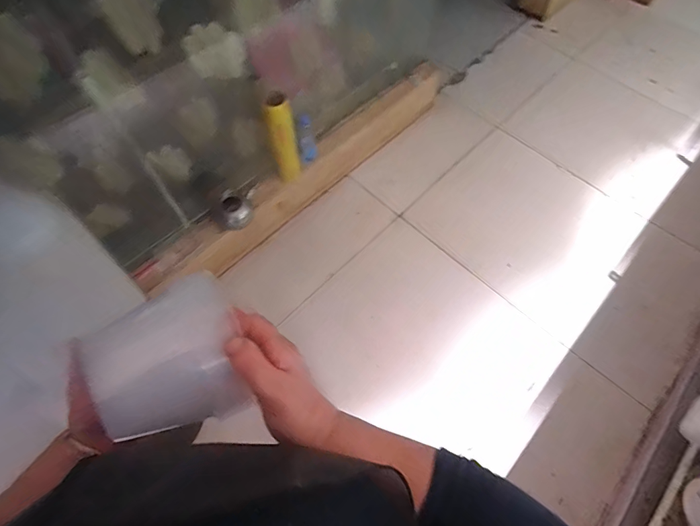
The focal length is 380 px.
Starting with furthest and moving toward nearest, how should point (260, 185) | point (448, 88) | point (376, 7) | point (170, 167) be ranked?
point (448, 88)
point (376, 7)
point (260, 185)
point (170, 167)

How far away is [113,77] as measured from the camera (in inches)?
40.08

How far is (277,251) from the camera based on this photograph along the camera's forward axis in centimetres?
153.5

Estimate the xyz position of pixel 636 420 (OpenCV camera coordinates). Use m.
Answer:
(1.014, 0.555, 1.338)

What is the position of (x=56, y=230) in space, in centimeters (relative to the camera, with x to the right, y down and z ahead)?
(-60.5, -6.7, 77.9)

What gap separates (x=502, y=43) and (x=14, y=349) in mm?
2577

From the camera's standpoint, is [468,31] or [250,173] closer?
[250,173]

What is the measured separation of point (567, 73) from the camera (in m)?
2.109

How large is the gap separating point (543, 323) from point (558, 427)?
369 millimetres

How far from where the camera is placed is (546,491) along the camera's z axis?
1.213m

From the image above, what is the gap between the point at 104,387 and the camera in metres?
0.316

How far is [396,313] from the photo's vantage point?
5.124 feet

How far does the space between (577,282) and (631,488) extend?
28.98 inches

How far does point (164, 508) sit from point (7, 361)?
2.151ft

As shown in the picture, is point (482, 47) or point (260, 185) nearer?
point (260, 185)

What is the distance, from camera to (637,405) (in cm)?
136.3

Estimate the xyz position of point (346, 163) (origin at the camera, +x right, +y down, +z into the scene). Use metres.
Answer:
(-0.014, -0.452, 1.725)

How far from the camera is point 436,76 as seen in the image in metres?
1.903

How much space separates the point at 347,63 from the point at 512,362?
1.384 m

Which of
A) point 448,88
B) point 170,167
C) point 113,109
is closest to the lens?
point 113,109

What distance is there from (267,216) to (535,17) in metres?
2.084

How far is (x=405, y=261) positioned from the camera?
1.602 metres

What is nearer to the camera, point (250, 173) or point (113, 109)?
point (113, 109)
